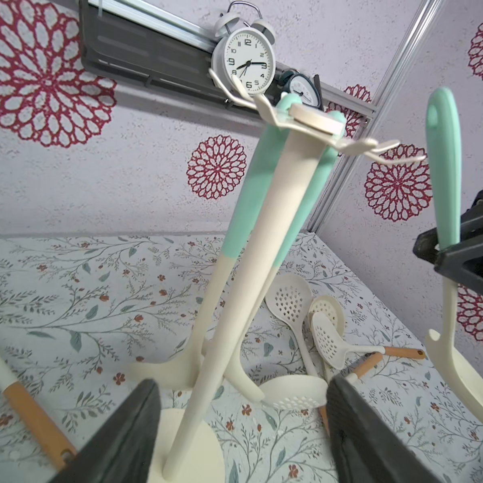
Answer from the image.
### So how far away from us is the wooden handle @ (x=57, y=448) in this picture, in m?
0.298 m

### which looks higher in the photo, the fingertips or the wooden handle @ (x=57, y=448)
the fingertips

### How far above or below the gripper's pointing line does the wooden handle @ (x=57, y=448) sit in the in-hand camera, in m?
down by 0.240 m

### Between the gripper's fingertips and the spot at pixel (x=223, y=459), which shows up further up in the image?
the gripper's fingertips

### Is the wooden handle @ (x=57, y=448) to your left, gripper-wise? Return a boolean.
true

